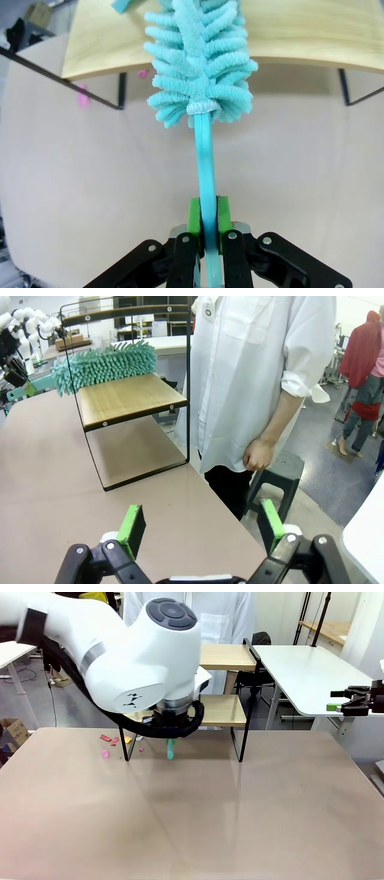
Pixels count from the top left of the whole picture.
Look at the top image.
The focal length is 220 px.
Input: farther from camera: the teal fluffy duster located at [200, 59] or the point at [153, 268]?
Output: The teal fluffy duster located at [200, 59].
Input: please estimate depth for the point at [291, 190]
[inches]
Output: 12.4 inches.
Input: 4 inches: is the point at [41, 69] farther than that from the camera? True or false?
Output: True.
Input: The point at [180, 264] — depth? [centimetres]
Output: 8.6 centimetres.
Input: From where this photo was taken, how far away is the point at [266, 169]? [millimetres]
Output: 323 millimetres.
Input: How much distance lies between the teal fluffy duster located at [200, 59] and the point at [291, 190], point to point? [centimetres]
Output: 27.0 centimetres.
